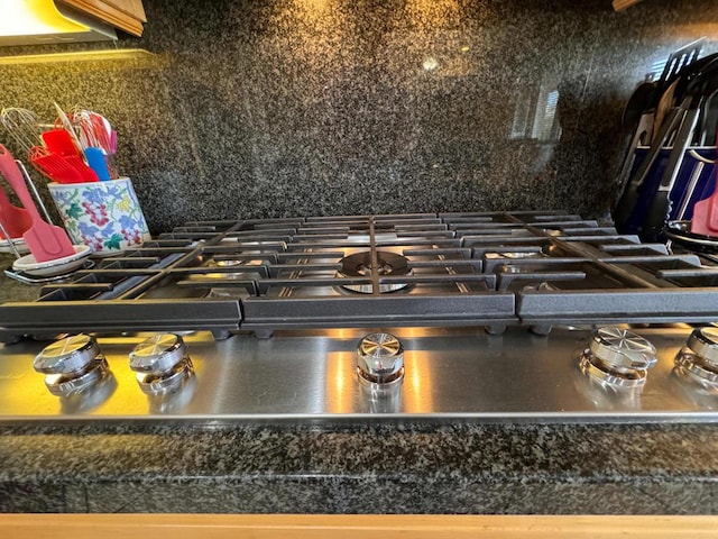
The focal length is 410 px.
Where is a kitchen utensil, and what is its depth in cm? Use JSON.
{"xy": [669, 179], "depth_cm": 65.3}
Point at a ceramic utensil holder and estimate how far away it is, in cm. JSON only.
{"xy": [101, 215], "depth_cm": 71.4}
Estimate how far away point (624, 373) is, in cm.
39.1
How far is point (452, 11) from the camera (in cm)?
71.3
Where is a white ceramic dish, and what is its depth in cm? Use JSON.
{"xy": [54, 264], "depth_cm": 64.7}
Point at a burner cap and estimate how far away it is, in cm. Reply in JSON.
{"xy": [368, 268], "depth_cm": 55.7}
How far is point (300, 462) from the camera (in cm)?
34.8
